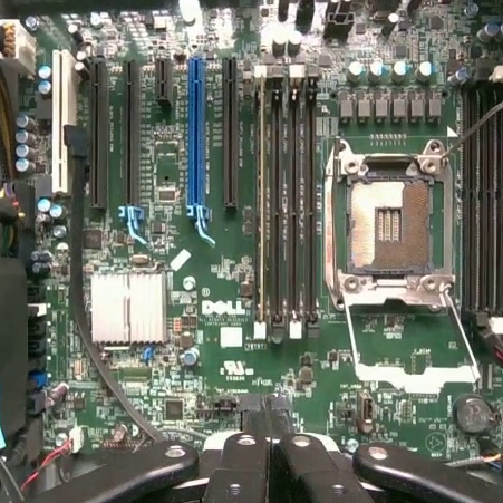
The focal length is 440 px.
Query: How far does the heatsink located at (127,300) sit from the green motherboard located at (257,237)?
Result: I'd say 0.088 m.
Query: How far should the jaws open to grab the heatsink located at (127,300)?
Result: Maybe 0.045 m.
